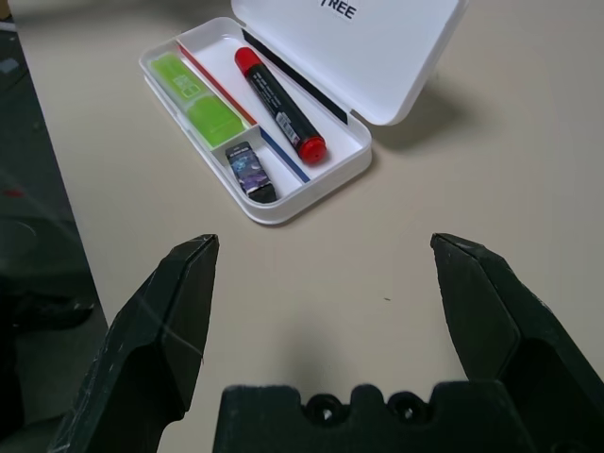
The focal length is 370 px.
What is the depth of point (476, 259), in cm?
9.8
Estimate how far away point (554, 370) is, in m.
0.07
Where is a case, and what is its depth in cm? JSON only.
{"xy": [360, 56], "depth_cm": 22.5}
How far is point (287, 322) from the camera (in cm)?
18.0
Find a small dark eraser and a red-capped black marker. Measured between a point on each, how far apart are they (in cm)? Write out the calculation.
Small dark eraser: at (246, 165), depth ≈ 21.6 cm
Red-capped black marker: at (300, 132), depth ≈ 22.3 cm
Gap in the image plane ≈ 3.8 cm
Depth gap = 22.3 - 21.6 = 0.7 cm
Total distance = √(gap in the image plane² + depth gap²) = √(3.8² + 0.7²) = 3.9 cm
